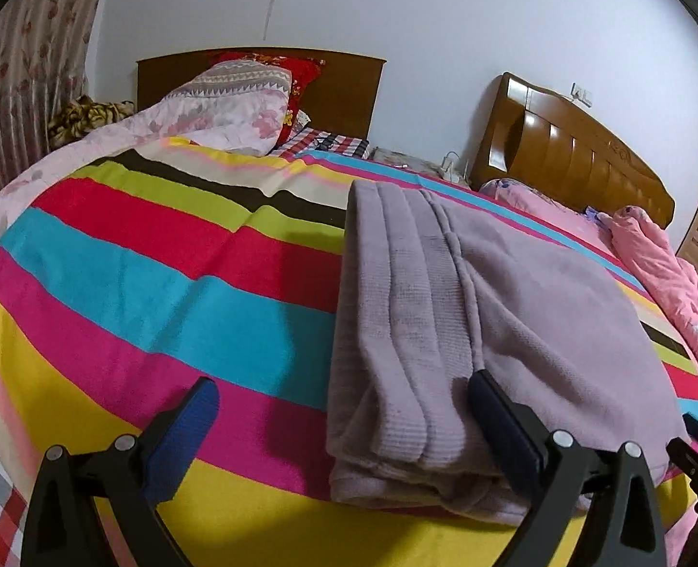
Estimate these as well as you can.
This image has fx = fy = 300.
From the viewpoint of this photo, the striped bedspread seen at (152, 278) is 16.6cm away.
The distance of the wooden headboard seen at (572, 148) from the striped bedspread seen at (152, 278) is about 180.3cm.
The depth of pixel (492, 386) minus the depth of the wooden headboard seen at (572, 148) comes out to -105.3cm.
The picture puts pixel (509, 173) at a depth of 127.3cm.
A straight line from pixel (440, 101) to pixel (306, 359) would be 153.5cm long.
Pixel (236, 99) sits 89.5cm from the camera.
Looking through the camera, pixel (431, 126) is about 133.6cm away.
